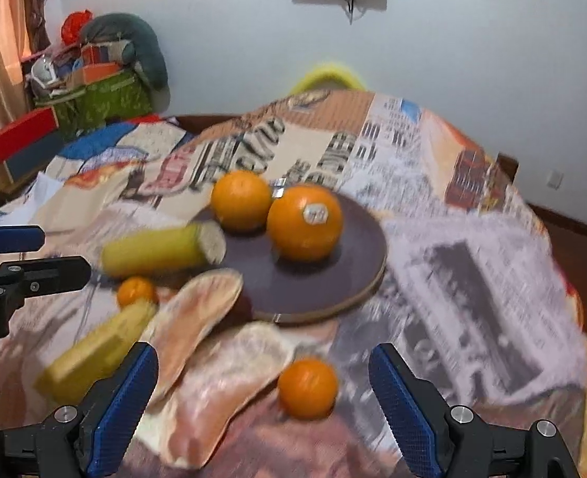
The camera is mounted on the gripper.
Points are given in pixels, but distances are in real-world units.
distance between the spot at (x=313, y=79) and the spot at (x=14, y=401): 60.4 in
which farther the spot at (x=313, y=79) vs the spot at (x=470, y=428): The spot at (x=313, y=79)
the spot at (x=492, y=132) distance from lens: 51.2 in
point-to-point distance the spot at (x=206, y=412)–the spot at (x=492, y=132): 65.0 in
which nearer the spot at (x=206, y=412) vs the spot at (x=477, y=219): The spot at (x=206, y=412)
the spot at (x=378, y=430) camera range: 6.7 in
